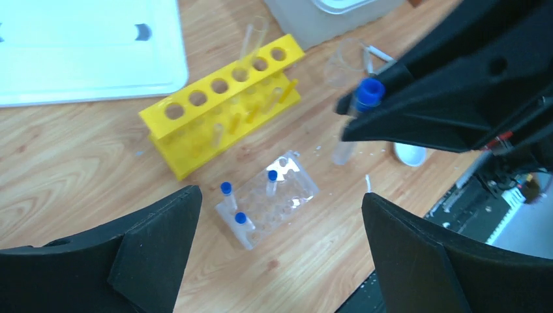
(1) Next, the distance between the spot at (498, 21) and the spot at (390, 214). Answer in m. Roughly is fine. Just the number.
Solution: 0.11
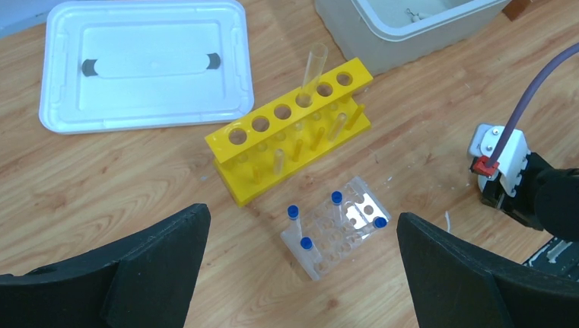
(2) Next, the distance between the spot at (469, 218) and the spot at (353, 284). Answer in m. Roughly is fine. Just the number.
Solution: 0.21
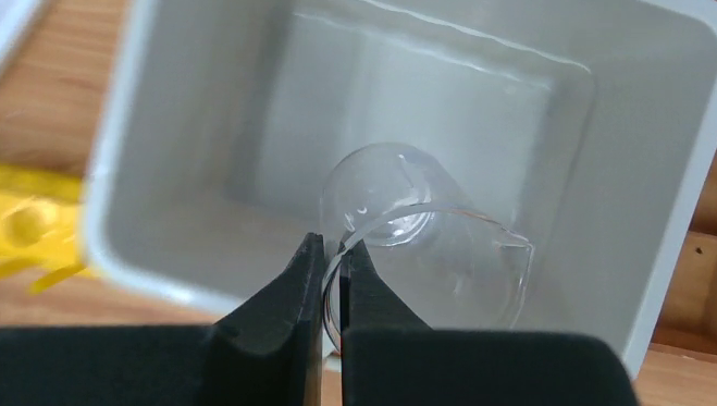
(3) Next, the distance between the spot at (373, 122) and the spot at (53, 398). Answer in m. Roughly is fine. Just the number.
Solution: 0.34
